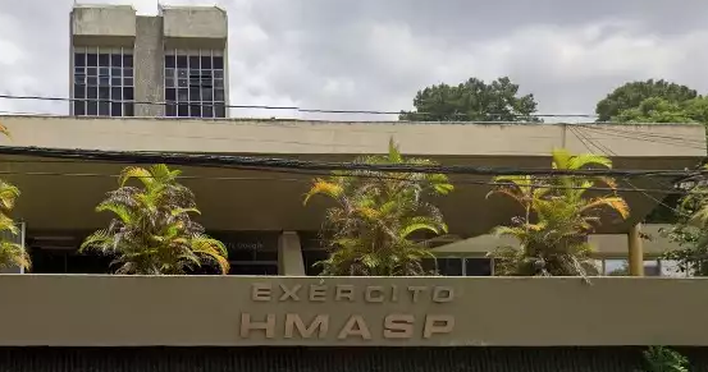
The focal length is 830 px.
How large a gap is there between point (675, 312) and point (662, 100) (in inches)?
1252

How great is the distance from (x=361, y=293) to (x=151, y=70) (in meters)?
26.5

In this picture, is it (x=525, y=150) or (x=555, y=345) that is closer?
(x=555, y=345)

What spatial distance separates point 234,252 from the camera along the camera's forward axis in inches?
809

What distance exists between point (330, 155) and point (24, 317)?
23.0ft

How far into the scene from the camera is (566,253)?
1461 cm

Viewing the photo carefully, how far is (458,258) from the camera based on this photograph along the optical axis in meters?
25.6

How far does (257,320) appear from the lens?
12.6 m

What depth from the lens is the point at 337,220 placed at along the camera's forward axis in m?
14.0

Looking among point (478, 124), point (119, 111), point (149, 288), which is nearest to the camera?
point (149, 288)

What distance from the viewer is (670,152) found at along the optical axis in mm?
17708

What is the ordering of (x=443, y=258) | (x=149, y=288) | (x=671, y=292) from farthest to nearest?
(x=443, y=258), (x=671, y=292), (x=149, y=288)

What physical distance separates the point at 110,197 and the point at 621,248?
23673 mm

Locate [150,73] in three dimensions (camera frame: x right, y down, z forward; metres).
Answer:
(-9.22, -5.15, 36.79)

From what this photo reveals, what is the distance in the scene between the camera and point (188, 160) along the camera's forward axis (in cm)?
855

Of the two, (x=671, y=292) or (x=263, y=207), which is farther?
(x=263, y=207)

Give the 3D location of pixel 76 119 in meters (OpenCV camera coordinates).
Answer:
(-5.21, -1.28, 14.99)

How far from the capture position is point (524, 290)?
13.8 meters

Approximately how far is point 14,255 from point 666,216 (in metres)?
26.6

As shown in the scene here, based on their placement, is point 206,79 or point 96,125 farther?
point 206,79

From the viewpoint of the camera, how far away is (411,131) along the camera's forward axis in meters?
16.8

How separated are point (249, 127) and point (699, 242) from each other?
28.7ft

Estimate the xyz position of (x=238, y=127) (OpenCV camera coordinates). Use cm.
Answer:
(-225, -115, 1601)
